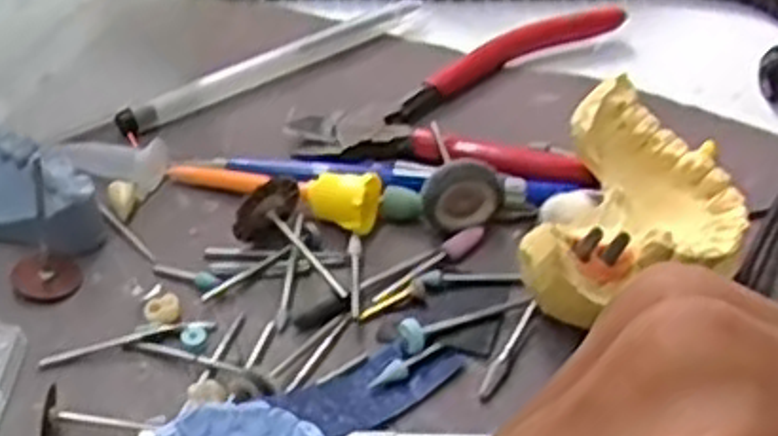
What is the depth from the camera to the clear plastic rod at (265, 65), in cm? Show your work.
Opposite edges: (118, 129), (417, 6)
Actual size parallel to the image plane: about 11.7 cm
Apparent size = sqrt((417 - 118)^2 + (129 - 6)^2) = 323 px
Focal length: about 1070 px
Depth = focal length * actual size / apparent size = 1070 * 11.7 / 323 = 38.8 cm
